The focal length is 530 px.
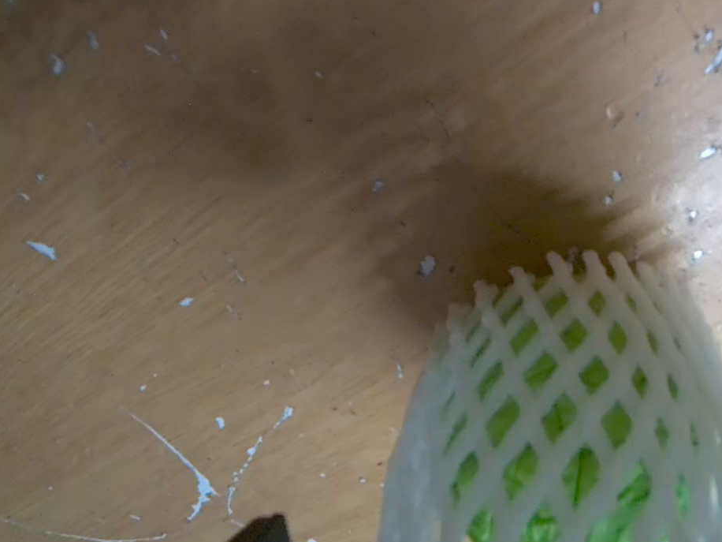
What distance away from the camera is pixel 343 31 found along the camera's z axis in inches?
4.71

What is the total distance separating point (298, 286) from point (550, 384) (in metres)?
0.083

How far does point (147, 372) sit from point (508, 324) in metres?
0.126

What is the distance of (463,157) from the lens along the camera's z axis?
5.00 inches

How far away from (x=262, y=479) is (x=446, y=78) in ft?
0.518

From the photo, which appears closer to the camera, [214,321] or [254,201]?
[254,201]

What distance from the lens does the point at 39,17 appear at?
0.456 ft

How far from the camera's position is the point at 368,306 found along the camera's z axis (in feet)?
0.526

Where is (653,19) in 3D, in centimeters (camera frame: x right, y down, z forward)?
(6.0, -5.0, 9.7)

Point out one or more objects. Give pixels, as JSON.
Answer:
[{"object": "white foam net", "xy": [577, 420]}]

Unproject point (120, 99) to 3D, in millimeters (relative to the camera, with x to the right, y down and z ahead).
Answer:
(-52, -38, 145)

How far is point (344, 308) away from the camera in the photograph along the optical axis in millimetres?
163

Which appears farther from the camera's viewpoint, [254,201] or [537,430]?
[254,201]

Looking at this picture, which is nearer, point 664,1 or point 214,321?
point 664,1

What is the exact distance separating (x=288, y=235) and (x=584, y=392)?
8.9 centimetres

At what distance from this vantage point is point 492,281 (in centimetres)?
14.4

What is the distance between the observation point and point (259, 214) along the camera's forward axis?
0.500 feet

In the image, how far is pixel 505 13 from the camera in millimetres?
106
